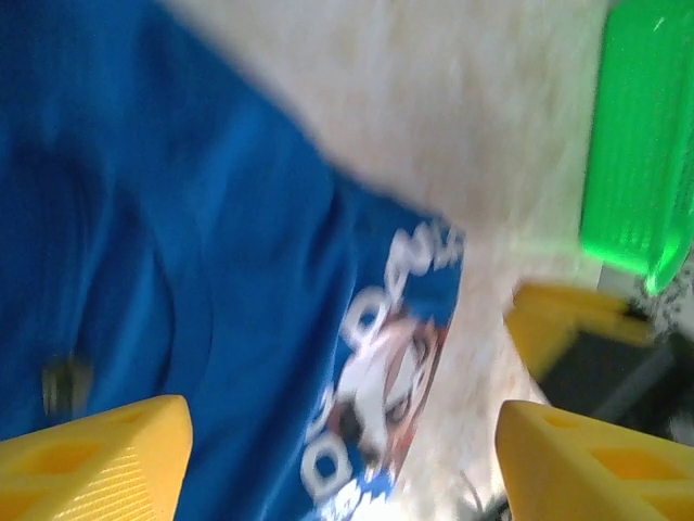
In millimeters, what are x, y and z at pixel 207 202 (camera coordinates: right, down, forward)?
(-54, -25, 175)

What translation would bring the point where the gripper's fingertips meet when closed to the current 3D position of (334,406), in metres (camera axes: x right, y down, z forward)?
(-0.004, 0.042, 0.136)

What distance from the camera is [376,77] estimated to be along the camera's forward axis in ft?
0.840

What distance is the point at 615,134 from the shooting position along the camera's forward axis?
498 mm

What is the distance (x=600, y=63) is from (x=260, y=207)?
509mm

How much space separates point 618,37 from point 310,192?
0.482m

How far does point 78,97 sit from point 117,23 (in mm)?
31

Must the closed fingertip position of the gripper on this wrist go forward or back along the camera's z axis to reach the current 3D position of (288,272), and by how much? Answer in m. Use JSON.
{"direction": "forward", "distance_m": 0.102}

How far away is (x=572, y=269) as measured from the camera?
0.579m

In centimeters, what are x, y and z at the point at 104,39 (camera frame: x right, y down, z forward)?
(-8.5, -8.1, 15.2)

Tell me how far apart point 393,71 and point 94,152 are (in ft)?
0.598

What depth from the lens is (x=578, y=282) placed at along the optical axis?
24.14 inches

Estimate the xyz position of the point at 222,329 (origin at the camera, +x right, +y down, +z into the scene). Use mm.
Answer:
(-51, 29, 188)

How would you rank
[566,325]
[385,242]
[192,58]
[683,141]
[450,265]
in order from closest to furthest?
1. [192,58]
2. [566,325]
3. [385,242]
4. [450,265]
5. [683,141]

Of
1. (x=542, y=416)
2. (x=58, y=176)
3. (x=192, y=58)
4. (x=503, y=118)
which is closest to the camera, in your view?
(x=542, y=416)

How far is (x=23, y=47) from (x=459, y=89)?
0.880 feet

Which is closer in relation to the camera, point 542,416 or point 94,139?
point 542,416

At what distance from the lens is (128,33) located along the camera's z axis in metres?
0.157

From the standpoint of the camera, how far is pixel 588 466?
64mm

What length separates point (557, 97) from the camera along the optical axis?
44.0cm

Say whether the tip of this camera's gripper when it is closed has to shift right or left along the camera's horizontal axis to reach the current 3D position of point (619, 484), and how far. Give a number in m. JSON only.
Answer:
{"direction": "right", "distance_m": 0.039}

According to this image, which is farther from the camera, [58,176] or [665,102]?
[665,102]

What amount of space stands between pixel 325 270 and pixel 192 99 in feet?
0.308

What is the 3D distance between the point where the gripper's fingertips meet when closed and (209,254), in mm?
109

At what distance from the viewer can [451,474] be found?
0.441 meters

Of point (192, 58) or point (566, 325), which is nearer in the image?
point (192, 58)

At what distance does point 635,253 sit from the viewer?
0.505m
